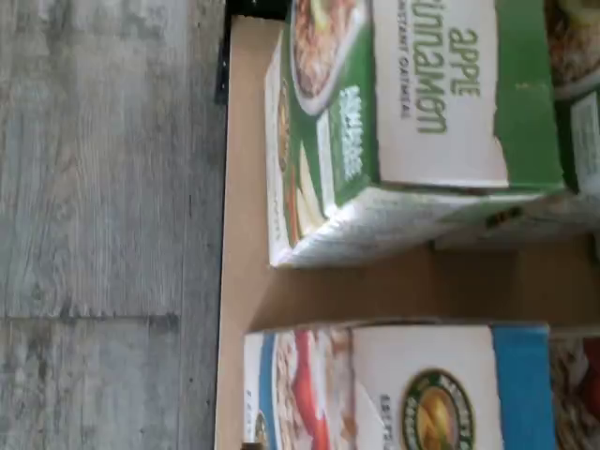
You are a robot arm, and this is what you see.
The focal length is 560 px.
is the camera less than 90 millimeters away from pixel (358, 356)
no

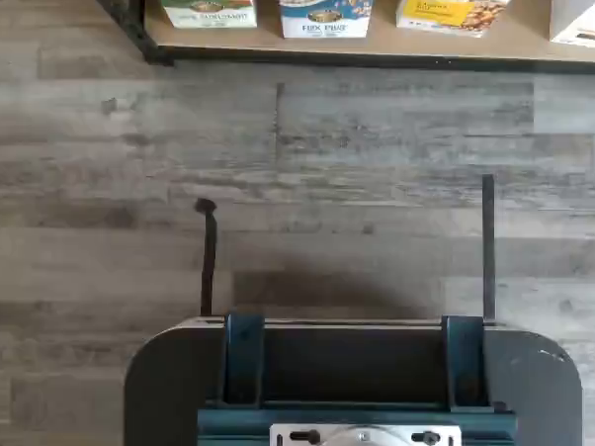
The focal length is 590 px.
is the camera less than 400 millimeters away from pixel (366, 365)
no

